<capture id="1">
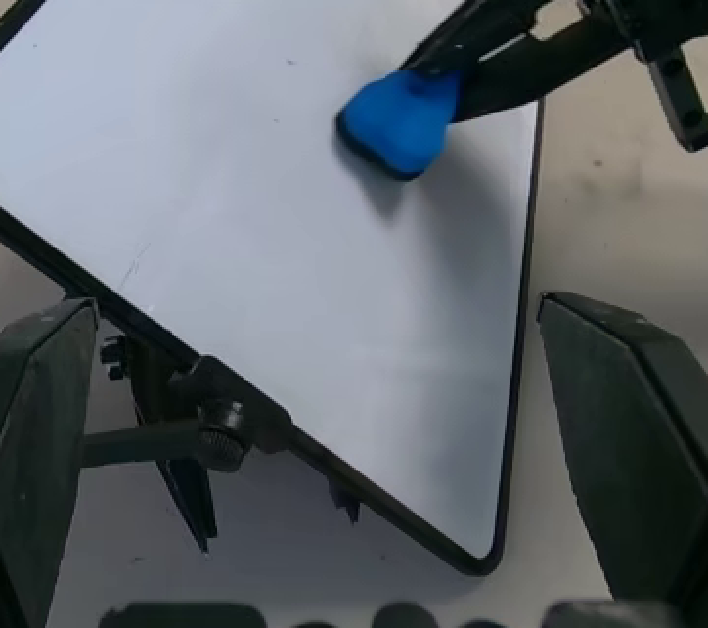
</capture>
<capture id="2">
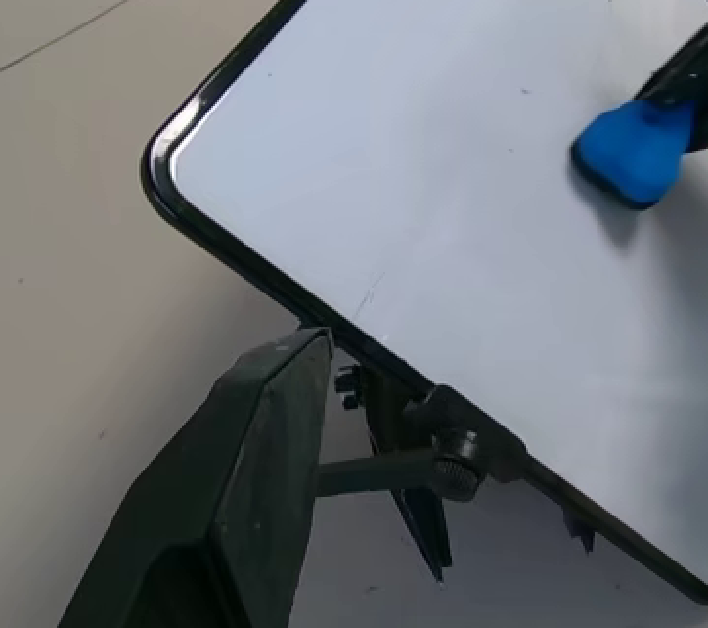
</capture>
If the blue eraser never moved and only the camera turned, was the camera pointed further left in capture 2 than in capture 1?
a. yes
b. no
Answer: a.
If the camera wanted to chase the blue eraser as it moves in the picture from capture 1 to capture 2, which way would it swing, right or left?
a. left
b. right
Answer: b.
